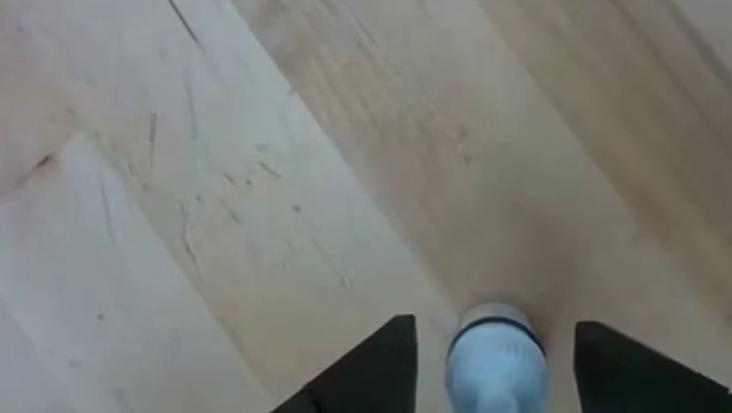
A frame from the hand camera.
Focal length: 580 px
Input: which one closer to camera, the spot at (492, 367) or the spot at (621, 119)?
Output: the spot at (492, 367)
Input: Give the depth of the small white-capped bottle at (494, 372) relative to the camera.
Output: about 0.091 metres
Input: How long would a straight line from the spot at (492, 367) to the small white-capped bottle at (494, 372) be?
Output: about 0.001 metres
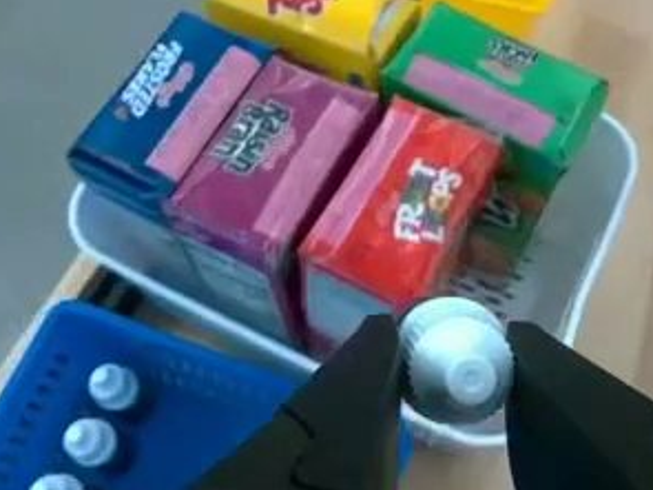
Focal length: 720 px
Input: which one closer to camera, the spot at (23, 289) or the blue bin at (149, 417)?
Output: the blue bin at (149, 417)
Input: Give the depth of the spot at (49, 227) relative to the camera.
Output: about 1.309 metres
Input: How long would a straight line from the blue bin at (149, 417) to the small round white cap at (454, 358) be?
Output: about 0.258 metres
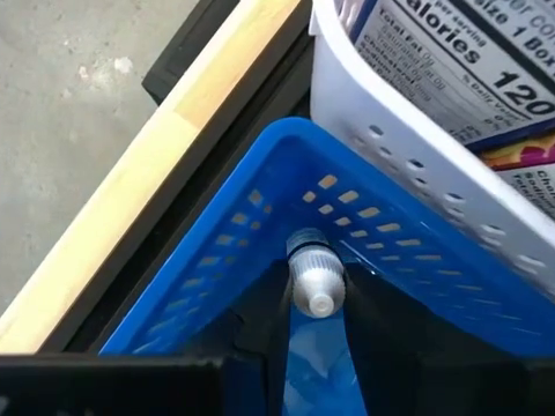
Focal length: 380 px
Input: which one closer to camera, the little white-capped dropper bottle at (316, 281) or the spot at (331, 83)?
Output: the spot at (331, 83)
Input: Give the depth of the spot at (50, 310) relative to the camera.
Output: about 0.130 metres
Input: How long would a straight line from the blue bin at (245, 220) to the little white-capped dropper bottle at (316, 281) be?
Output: about 0.025 metres
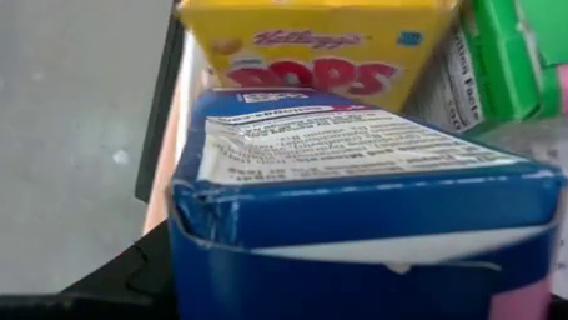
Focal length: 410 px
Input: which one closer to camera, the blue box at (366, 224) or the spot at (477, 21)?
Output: the blue box at (366, 224)
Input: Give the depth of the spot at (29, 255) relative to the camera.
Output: about 1.076 metres
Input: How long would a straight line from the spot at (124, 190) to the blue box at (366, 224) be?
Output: about 1.114 metres
